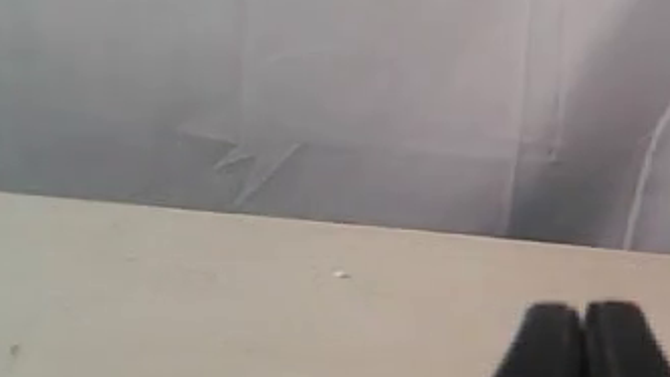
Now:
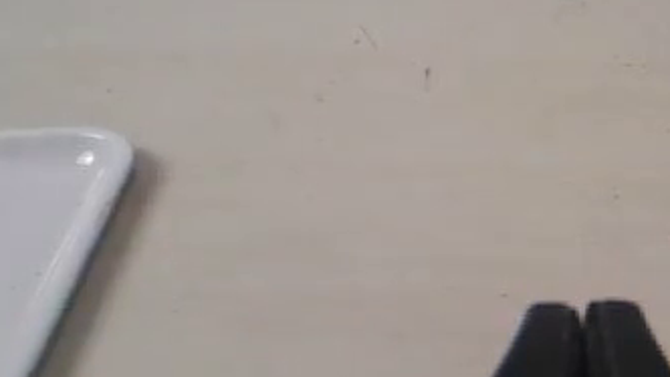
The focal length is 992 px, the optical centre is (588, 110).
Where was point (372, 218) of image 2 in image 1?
out of view
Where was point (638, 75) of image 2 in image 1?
[260, 362]
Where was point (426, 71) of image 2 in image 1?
[13, 347]
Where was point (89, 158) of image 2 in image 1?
out of view
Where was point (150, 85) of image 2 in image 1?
out of view
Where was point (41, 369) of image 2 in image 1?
out of view
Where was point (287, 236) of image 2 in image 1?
out of view
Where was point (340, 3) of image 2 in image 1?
out of view
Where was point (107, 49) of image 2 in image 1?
out of view
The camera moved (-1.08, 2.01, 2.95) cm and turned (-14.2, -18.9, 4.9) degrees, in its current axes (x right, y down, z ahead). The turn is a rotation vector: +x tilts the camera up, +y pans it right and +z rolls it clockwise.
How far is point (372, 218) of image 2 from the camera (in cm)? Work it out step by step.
Same point in image 1: out of view, so can't triangulate
Depth ≈ 42.5 cm
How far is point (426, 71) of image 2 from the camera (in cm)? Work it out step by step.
Same point in image 1: (13, 347)
Lens distortion: too large to triangulate
Depth ≈ 53.8 cm
